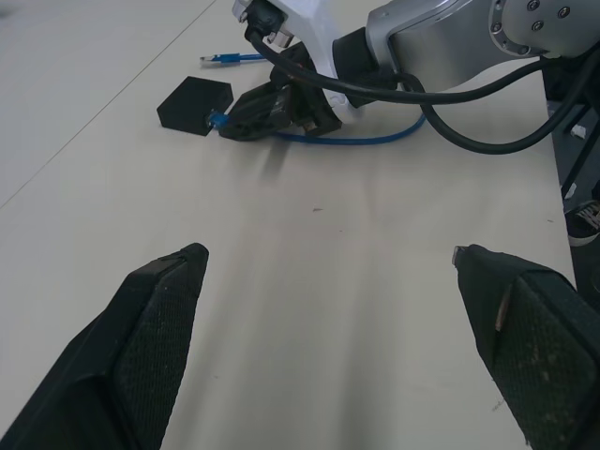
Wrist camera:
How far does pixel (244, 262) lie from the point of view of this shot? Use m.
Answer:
About 0.246 meters from the camera.
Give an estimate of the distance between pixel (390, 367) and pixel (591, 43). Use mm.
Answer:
~223 millimeters
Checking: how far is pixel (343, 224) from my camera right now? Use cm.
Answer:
Maybe 26.3 centimeters.
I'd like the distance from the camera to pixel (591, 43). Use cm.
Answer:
Approximately 21.5 centimeters.
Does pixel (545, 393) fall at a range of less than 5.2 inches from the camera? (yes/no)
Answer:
Yes.
